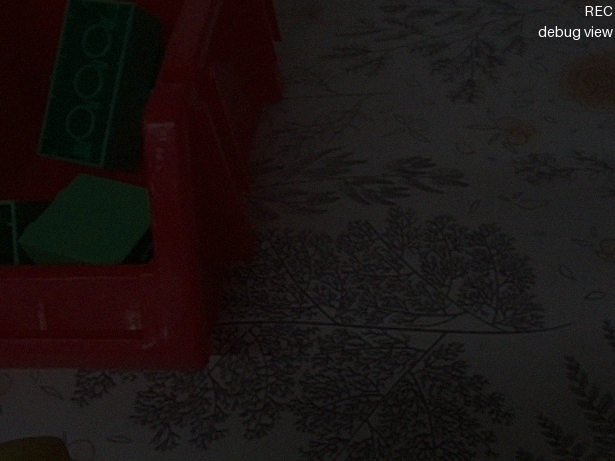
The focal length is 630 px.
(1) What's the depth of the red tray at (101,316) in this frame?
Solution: 17.5cm
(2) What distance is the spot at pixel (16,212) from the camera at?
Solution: 21.7cm
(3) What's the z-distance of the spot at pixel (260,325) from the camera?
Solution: 20.8cm
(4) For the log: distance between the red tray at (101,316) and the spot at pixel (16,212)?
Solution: 6.6cm
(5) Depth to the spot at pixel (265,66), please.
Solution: 26.5cm
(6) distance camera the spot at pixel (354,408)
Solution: 18.3cm
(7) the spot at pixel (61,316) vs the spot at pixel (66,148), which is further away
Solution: the spot at pixel (66,148)
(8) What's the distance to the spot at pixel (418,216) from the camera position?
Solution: 22.6cm
